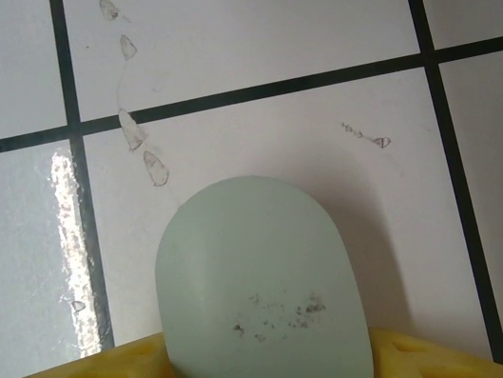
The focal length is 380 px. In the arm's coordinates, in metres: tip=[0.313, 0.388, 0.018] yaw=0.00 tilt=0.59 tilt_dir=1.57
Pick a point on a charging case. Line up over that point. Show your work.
Charging case: at (263, 322)
Spot straight below the gripper: (273, 350)
Error right in the image: about -0.002 m
Error up in the image: about 0.011 m
Image right, in the arm's axes = (cos(yaw), sin(yaw)) = (cos(0.00), sin(0.00)) = (1.000, 0.000)
Image up, in the arm's axes = (-sin(yaw), cos(yaw)) = (0.000, 1.000)
Move = error right * image right + error up * image up = -0.002 * (1.000, 0.000) + 0.011 * (0.000, 1.000) = (-0.002, 0.011) m
New position = tip + move = (0.313, 0.388) + (-0.002, 0.011) = (0.311, 0.399) m
Length of the move = sqrt((-0.002)^2 + 0.011^2) = 0.011 m
Lined up to begin with (within 0.02 m)? 0.011 < 0.02, so yes
